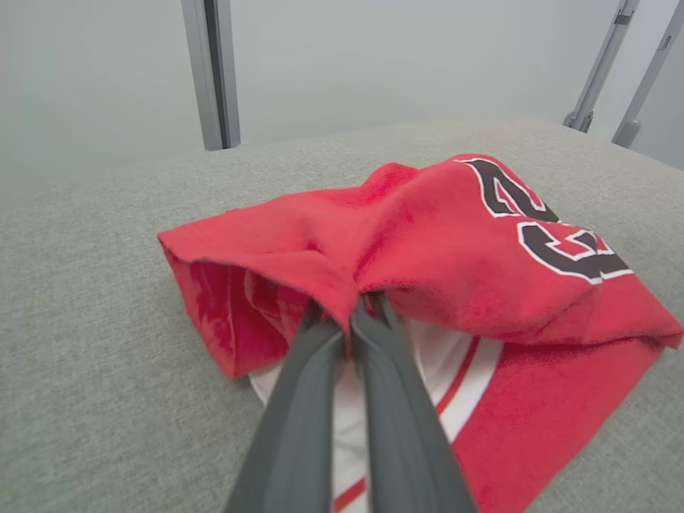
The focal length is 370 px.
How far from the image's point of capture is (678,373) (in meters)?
0.179

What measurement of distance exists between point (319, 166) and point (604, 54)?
106.1 centimetres

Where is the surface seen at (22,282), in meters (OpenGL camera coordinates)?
(-0.166, -0.014, -0.190)

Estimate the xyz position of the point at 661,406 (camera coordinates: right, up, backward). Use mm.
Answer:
(153, -72, -164)

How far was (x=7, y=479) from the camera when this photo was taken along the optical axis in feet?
0.399

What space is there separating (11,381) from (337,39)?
0.646 m

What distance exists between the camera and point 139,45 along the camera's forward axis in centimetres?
49.3

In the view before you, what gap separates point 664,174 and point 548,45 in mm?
636

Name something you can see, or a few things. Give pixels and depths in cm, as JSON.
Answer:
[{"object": "garment", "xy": [447, 243], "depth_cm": 14.1}]

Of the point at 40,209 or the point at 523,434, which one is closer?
the point at 523,434

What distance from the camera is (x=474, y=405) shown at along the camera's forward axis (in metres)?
0.139

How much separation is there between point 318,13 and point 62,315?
0.590 meters

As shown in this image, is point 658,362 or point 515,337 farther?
point 658,362

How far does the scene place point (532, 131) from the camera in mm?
465

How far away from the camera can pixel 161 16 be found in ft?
1.594

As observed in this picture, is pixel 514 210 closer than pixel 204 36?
Yes

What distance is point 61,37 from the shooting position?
448 millimetres

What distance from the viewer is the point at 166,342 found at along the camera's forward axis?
16.6 centimetres
